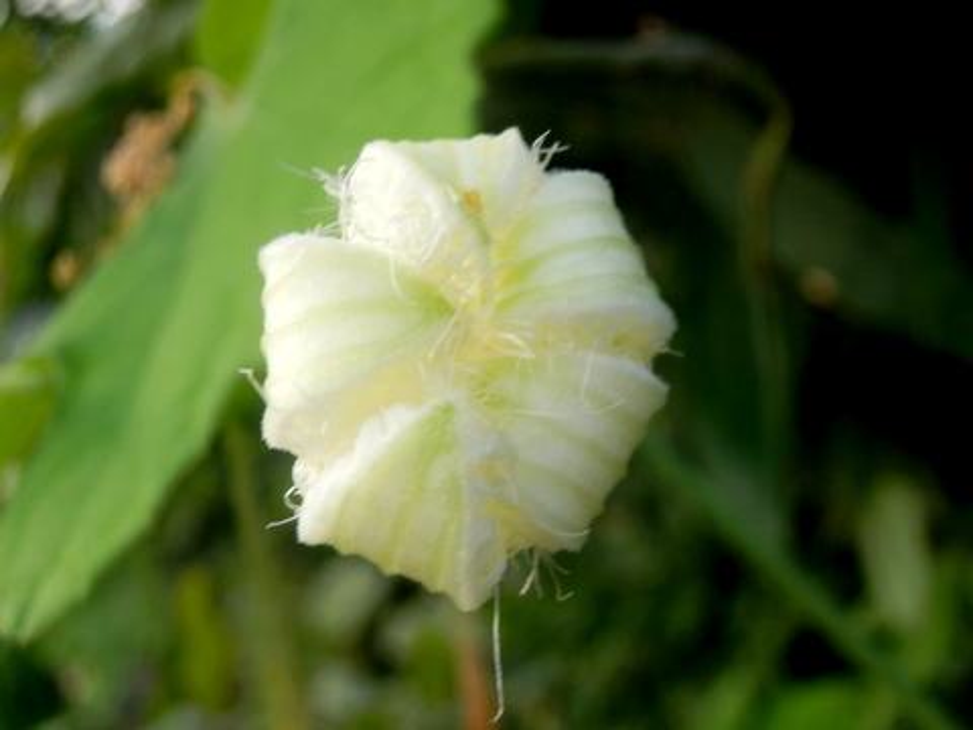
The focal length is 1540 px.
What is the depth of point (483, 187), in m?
0.098
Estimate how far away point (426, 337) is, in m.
0.095
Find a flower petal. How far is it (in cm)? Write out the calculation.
Position in the image: (339, 327)
Opposite edges: (264, 434), (392, 262)
Apparent size = √((392 − 264)² + (434 − 262)²) = 214 px
Real size ≈ 1.3 cm
Distance = focal length × real size / apparent size = 1540 × 1.3 / 214 = 9.4 cm
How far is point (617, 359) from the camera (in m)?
0.097
